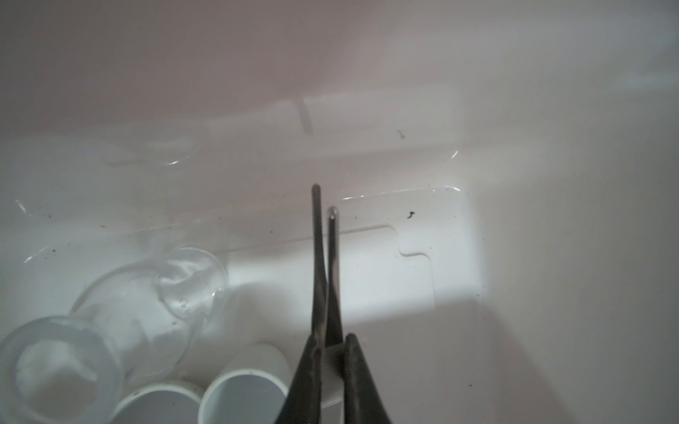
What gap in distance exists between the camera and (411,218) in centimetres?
15.1

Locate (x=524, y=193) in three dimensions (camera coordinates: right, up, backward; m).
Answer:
(0.125, 0.010, -0.153)

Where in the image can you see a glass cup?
(191, 286)

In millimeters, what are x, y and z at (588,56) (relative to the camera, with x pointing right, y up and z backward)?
(167, 94, -153)

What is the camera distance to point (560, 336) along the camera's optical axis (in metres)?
0.157

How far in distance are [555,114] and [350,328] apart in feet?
0.607

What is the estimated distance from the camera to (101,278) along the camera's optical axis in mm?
141

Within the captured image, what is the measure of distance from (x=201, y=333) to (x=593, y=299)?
25.5 centimetres

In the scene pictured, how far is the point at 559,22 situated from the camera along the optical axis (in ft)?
0.498

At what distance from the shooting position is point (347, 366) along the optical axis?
0.076 meters

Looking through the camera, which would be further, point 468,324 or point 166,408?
point 468,324

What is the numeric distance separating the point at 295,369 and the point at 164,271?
0.321 feet

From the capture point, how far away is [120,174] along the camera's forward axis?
14.1 centimetres

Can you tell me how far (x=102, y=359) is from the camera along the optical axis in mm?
70

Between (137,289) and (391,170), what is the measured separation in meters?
0.168

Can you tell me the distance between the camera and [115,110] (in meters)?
0.140
